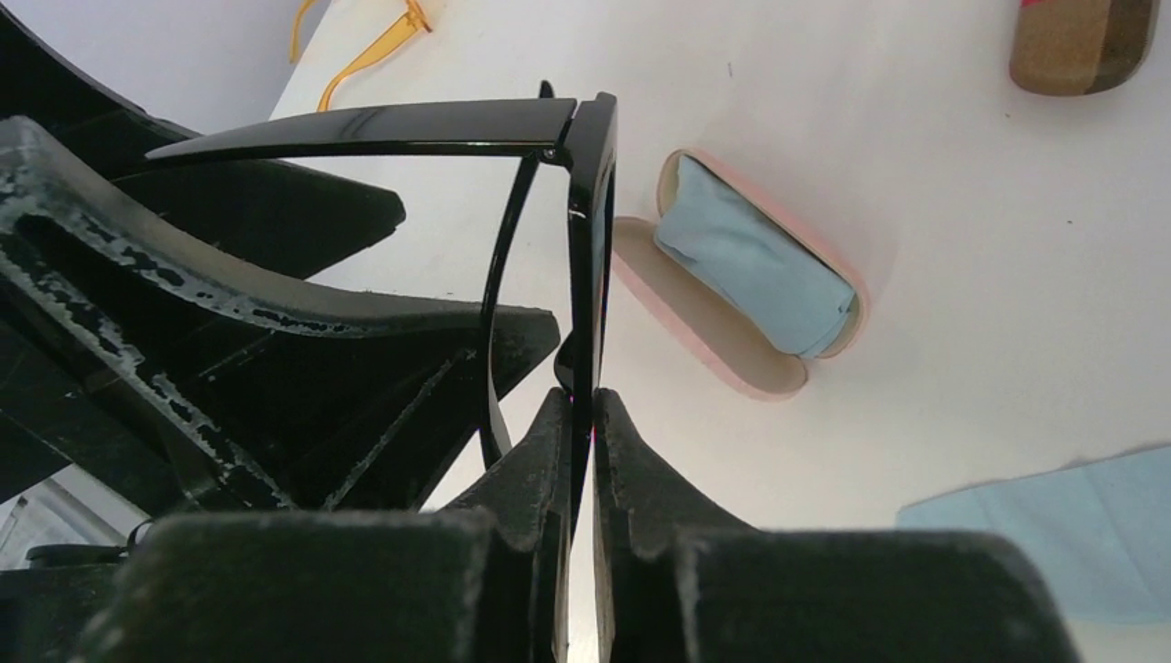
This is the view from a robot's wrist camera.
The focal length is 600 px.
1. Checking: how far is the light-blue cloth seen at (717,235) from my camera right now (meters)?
0.366 m
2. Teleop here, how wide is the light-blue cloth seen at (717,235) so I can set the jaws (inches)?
2.1 in
